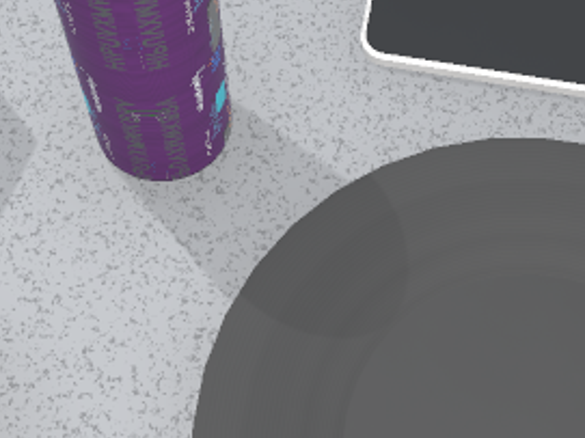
Prompt: Tell me whether the spot at pixel (124, 113) is closer to the camera than the spot at pixel (33, 63).
(a) No
(b) Yes
Response: b

Prompt: Camera distance of the spot at pixel (309, 348)?
(a) 226.6 centimetres
(b) 48.2 centimetres
(c) 104.5 centimetres
(d) 491.3 centimetres
Response: b

Prompt: Guess how far the spot at pixel (52, 44) is from the lens.
(a) 55.2 centimetres
(b) 28.9 centimetres
(c) 15.2 centimetres
Response: a

Prompt: I want to know how far the spot at pixel (359, 212) is from the camera.
(a) 49.9 centimetres
(b) 106.3 centimetres
Response: a

